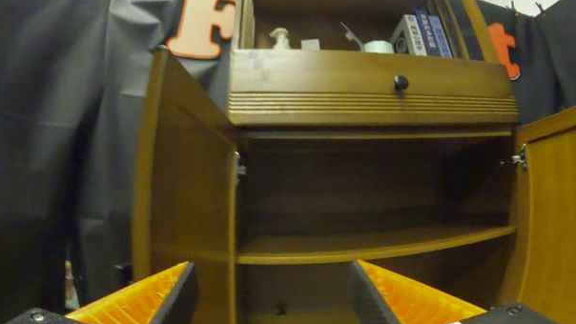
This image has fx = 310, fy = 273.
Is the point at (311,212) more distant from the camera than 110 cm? no
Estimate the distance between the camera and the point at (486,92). 46.2 cm
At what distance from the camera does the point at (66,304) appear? 53.5 cm
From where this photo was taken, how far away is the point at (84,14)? 56.8 cm
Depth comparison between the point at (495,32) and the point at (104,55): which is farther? the point at (495,32)
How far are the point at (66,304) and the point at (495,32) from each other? 182.5 cm
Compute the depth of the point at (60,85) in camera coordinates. 51.5 cm
